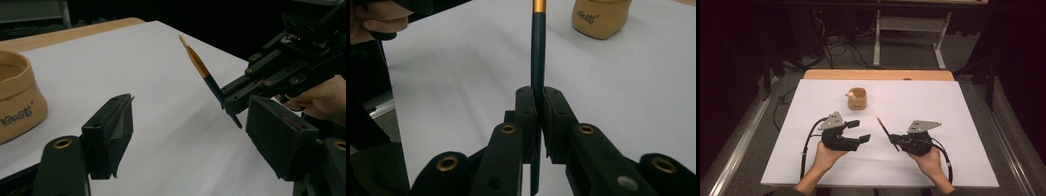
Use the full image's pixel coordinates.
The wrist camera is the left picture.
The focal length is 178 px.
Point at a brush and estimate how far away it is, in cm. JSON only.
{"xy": [204, 73], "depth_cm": 14.9}
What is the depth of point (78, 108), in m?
0.26
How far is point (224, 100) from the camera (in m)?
0.18
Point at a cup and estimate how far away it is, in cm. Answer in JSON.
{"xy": [18, 98], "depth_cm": 18.8}
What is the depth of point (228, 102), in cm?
17.7
